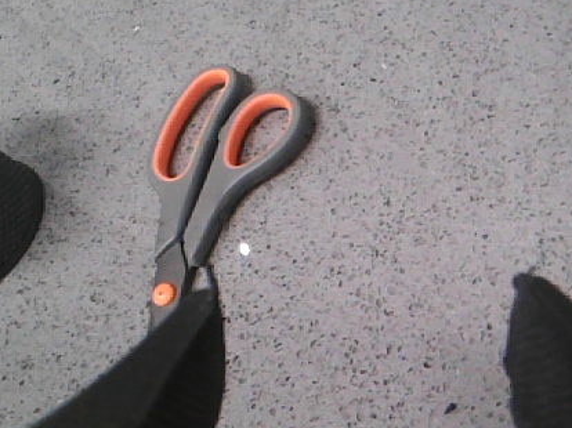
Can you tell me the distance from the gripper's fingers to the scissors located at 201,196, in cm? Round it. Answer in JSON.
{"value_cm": 21}
